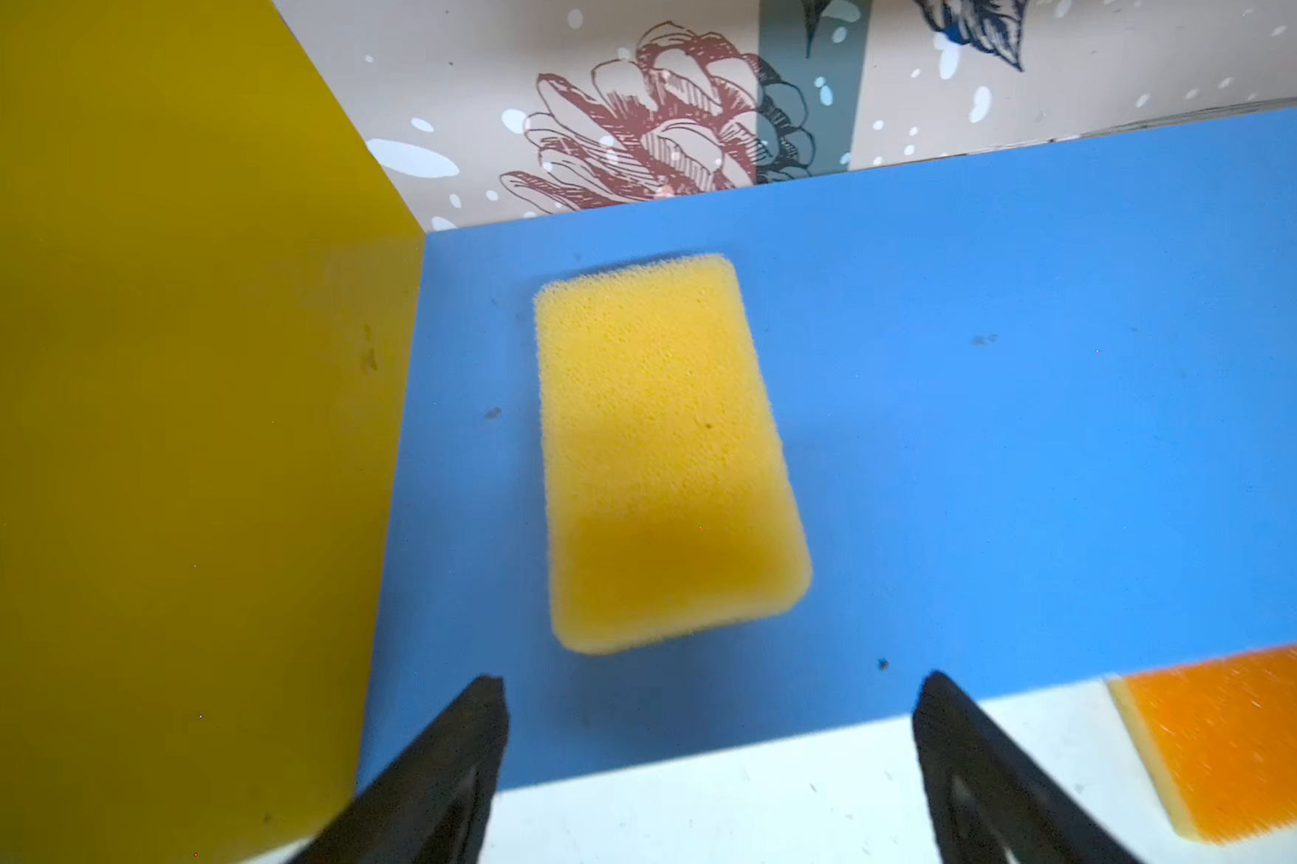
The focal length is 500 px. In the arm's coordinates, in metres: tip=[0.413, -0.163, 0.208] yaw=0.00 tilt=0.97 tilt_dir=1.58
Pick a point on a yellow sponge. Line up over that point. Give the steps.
Yellow sponge: pixel (672, 508)
Spot straight below the gripper: (709, 694)
Error right in the picture ~ -0.010 m
Error up in the picture ~ 0.044 m
Picture right, in the arm's axes = (cos(yaw), sin(yaw)) = (cos(0.00), sin(0.00)) = (1.000, 0.000)
Picture up, in the arm's axes = (-sin(yaw), cos(yaw)) = (0.000, 1.000)
Move = error right * picture right + error up * picture up = -0.010 * (1.000, 0.000) + 0.044 * (0.000, 1.000) = (-0.010, 0.044) m
Target = tip + move = (0.413, -0.163) + (-0.010, 0.044) = (0.403, -0.119) m
Length of the move = sqrt((-0.010)**2 + 0.044**2) = 0.045 m
Lined up before moving (within 0.02 m)? 0.045 >= 0.02, so no
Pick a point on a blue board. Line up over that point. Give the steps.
Blue board: pixel (1090, 345)
Spot straight below the gripper: (709, 694)
Error right in the picture ~ 0.143 m
Error up in the picture ~ 0.108 m
Picture right, in the arm's axes = (cos(yaw), sin(yaw)) = (cos(0.00), sin(0.00)) = (1.000, 0.000)
Picture up, in the arm's axes = (-sin(yaw), cos(yaw)) = (0.000, 1.000)
Move = error right * picture right + error up * picture up = 0.143 * (1.000, 0.000) + 0.108 * (0.000, 1.000) = (0.143, 0.108) m
Target = tip + move = (0.413, -0.163) + (0.143, 0.108) = (0.556, -0.055) m
Length of the move = sqrt(0.143**2 + 0.108**2) = 0.179 m
Lined up before moving (within 0.02 m)? 0.179 >= 0.02, so no
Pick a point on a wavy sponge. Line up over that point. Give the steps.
Wavy sponge: pixel (1267, 736)
Spot straight below the gripper: (709, 694)
Error right in the picture ~ 0.263 m
Error up in the picture ~ -0.017 m
Picture right, in the arm's axes = (cos(yaw), sin(yaw)) = (cos(0.00), sin(0.00)) = (1.000, 0.000)
Picture up, in the arm's axes = (-sin(yaw), cos(yaw)) = (0.000, 1.000)
Move = error right * picture right + error up * picture up = 0.263 * (1.000, 0.000) + (-0.017) * (0.000, 1.000) = (0.263, -0.017) m
Target = tip + move = (0.413, -0.163) + (0.263, -0.017) = (0.676, -0.180) m
Length of the move = sqrt(0.263**2 + (-0.017)**2) = 0.264 m
Lined up before moving (within 0.02 m)? 0.264 >= 0.02, so no
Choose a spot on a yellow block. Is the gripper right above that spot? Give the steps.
Yellow block: pixel (214, 241)
Spot straight below the gripper: (709, 694)
Error right in the picture ~ -0.114 m
Error up in the picture ~ 0.087 m
Picture right, in the arm's axes = (cos(yaw), sin(yaw)) = (cos(0.00), sin(0.00)) = (1.000, 0.000)
Picture up, in the arm's axes = (-sin(yaw), cos(yaw)) = (0.000, 1.000)
Move = error right * picture right + error up * picture up = -0.114 * (1.000, 0.000) + 0.087 * (0.000, 1.000) = (-0.114, 0.087) m
Target = tip + move = (0.413, -0.163) + (-0.114, 0.087) = (0.299, -0.076) m
Length of the move = sqrt((-0.114)**2 + 0.087**2) = 0.143 m
Lined up (within 0.02 m)? 0.143 >= 0.02, so no
